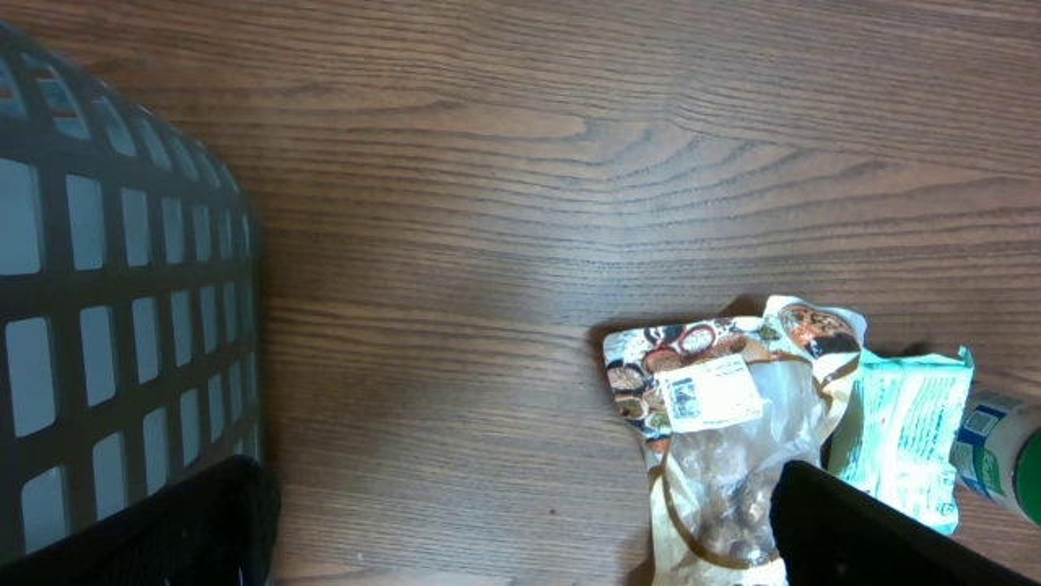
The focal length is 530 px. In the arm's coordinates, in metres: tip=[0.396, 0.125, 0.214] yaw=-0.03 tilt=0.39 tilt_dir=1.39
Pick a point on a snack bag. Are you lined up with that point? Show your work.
Snack bag: at (732, 384)
Going straight down, the gripper lands at: (497, 326)
Offset right in the image ≈ 0.127 m
Offset up in the image ≈ -0.026 m
Image right, in the arm's axes = (cos(yaw), sin(yaw)) = (cos(-0.03), sin(-0.03)) = (1.000, -0.030)
Image up, in the arm's axes = (-sin(yaw), cos(yaw)) = (0.030, 1.000)
Move = offset right × image right + offset up × image up = 0.127 × (1.000, -0.030) + (-0.026) × (0.030, 1.000) = (0.126, -0.030) m
Target = tip + move = (0.396, 0.125) + (0.126, -0.030) = (0.522, 0.095) m
Distance to move = √(0.126² + (-0.030)²) = 0.130 m
Lined up (within 0.02 m)? 0.130 ≥ 0.02, so no
